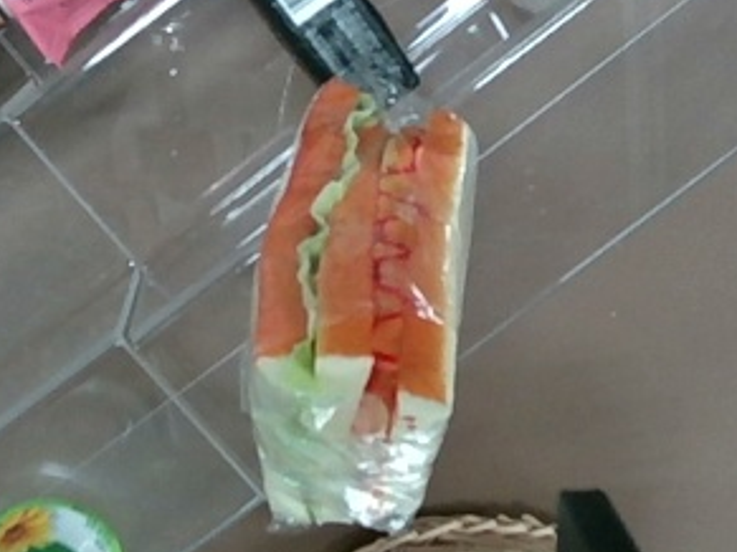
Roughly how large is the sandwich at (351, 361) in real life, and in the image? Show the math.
Physical size ≈ 12.9 cm
Edges: (334, 525), (379, 105)
Apparent size = √((379 - 334)² + (525 - 105)²) = 422 px
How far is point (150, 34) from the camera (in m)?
0.44
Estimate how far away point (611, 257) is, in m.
0.49
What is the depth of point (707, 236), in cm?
48.7
